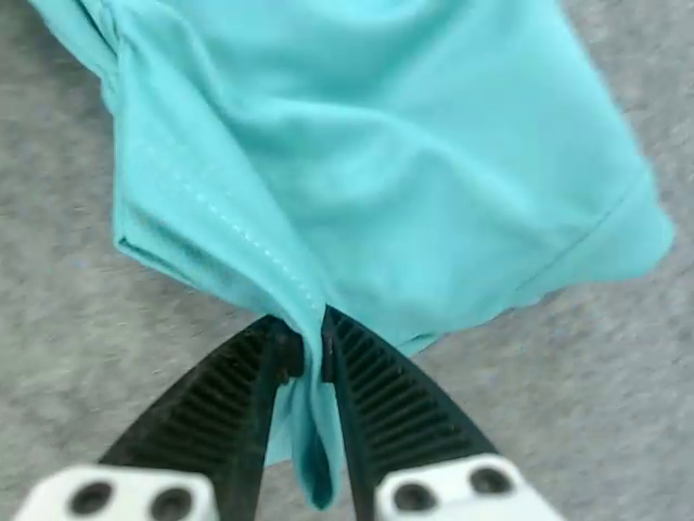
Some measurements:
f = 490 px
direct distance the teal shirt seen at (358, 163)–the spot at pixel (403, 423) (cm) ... 9.7
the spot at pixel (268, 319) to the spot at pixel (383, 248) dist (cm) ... 6.1
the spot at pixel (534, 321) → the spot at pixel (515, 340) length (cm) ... 1.1
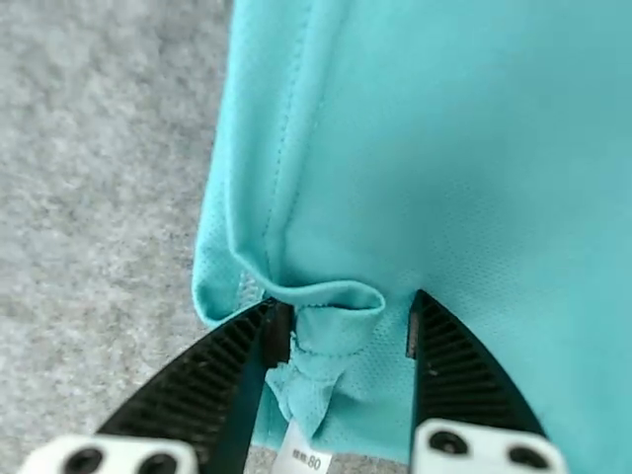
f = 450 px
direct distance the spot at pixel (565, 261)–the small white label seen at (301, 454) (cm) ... 9.3
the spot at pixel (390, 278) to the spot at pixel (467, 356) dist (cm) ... 2.8
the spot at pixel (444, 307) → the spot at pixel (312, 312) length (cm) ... 3.3
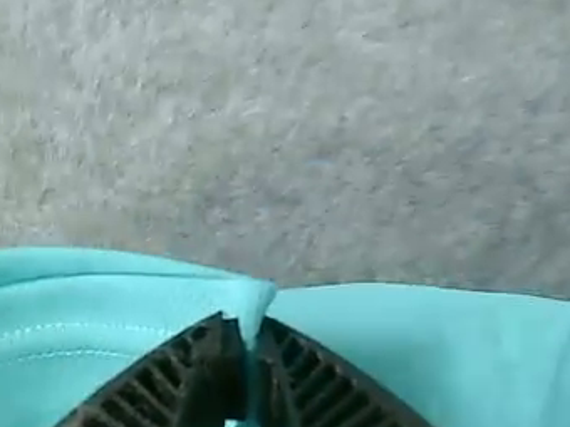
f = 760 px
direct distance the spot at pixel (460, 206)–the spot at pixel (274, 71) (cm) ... 6.3
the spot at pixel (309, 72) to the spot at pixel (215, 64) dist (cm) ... 2.8
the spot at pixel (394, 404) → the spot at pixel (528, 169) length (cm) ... 9.3
